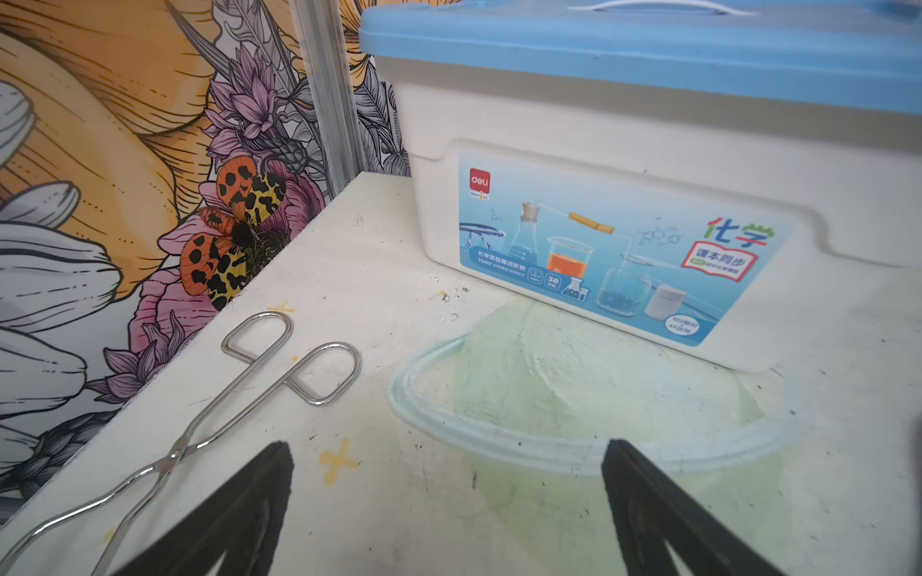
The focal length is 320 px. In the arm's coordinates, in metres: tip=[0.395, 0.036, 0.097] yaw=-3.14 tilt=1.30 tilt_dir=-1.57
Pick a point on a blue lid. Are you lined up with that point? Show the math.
Blue lid: at (605, 46)
Spot straight below the gripper: (452, 539)
Error right in the image ~ 0.064 m
Error up in the image ~ 0.121 m
Image right, in the arm's axes = (cos(yaw), sin(yaw)) = (cos(-3.14), sin(-3.14)) = (-1.000, -0.002)
Image up, in the arm's axes = (-sin(yaw), cos(yaw)) = (0.002, -1.000)
Move = error right * image right + error up * image up = 0.064 * (-1.000, -0.002) + 0.121 * (0.002, -1.000) = (-0.064, -0.121) m
Target = tip + move = (0.395, 0.036) + (-0.064, -0.121) = (0.331, -0.085) m
Distance to move = sqrt((-0.064)**2 + (-0.121)**2) = 0.137 m
Lined up (within 0.02 m)? 0.137 >= 0.02, so no
